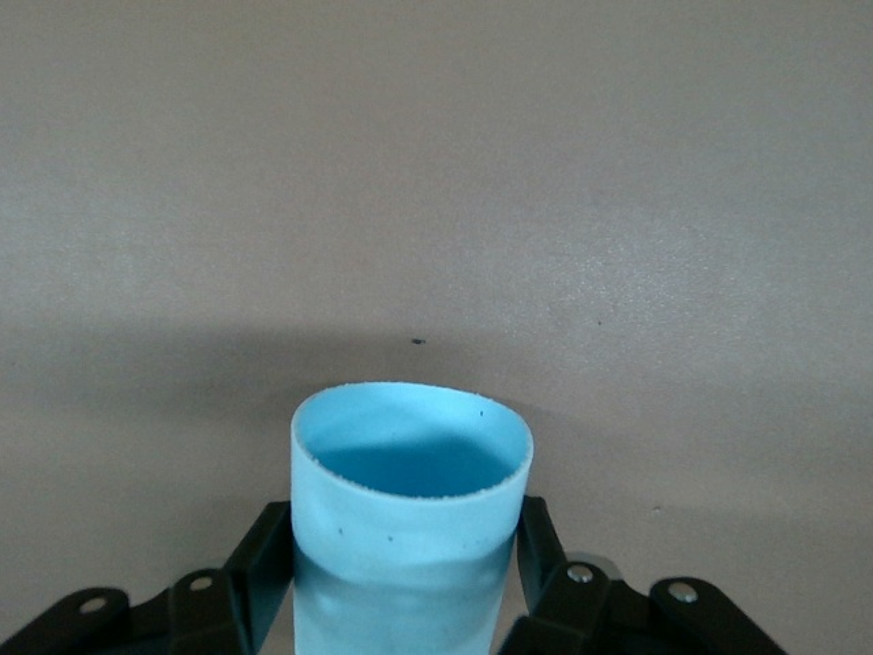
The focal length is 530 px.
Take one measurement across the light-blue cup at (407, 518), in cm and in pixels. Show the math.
Real size ≈ 5.8 cm
Edges: (292, 518), (517, 518)
Size in pixels = 517 - 292 = 225 px
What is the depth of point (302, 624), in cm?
14.1
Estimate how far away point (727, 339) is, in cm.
18.3
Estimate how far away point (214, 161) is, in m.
0.185
